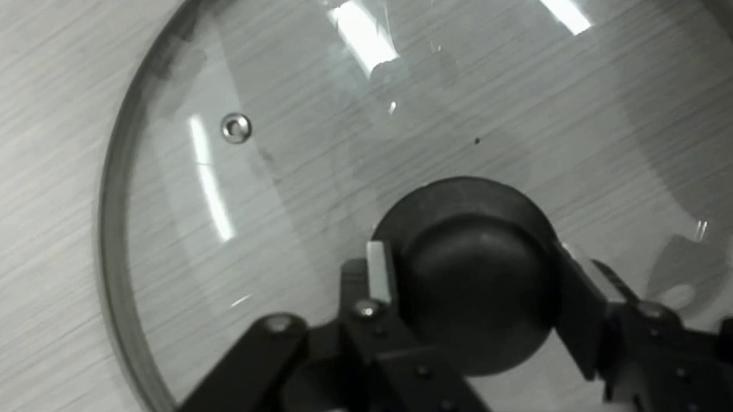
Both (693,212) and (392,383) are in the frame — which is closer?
(392,383)

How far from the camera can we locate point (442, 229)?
0.154 m

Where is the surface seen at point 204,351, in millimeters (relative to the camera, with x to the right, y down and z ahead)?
(-62, 55, 216)

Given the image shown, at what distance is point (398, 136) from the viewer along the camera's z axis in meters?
0.200

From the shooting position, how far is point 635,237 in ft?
0.664

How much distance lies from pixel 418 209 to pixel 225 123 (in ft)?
0.261

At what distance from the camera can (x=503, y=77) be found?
0.639 feet

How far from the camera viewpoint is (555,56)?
19.3 centimetres

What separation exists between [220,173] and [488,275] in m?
0.104

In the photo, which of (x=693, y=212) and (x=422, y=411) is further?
(x=693, y=212)

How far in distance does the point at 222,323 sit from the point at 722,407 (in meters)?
0.167

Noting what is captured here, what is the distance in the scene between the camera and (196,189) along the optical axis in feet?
0.672

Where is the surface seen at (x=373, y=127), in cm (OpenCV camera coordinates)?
(0.2, -2.7, 19.9)

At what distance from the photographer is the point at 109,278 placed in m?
0.205

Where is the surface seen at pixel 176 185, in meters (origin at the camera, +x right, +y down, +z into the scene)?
(-0.068, -0.008, 0.205)

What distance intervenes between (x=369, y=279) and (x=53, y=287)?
0.456ft

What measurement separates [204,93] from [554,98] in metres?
0.120

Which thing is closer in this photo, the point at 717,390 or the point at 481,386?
the point at 717,390

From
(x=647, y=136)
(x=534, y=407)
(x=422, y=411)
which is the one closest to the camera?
(x=422, y=411)

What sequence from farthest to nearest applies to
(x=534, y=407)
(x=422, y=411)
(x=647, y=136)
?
(x=534, y=407)
(x=647, y=136)
(x=422, y=411)

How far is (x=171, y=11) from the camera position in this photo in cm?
19.1

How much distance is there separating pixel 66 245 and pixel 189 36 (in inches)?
3.53

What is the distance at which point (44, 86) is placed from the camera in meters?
0.200
